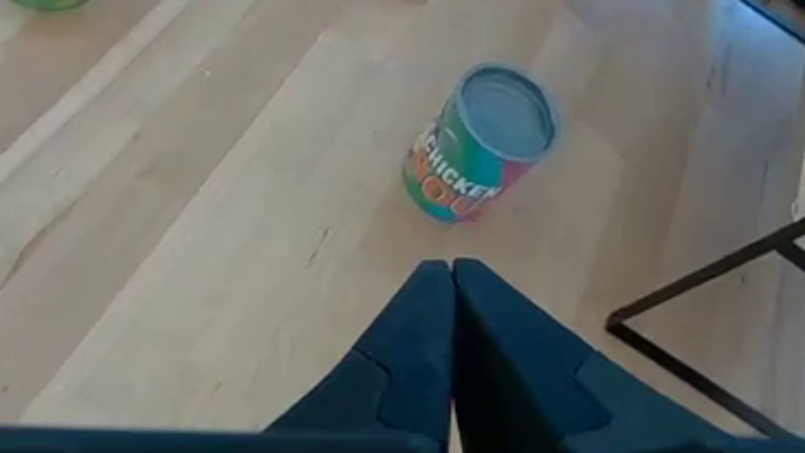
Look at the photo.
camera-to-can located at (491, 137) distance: 393 mm
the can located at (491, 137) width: 58 mm
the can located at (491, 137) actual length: 100 mm
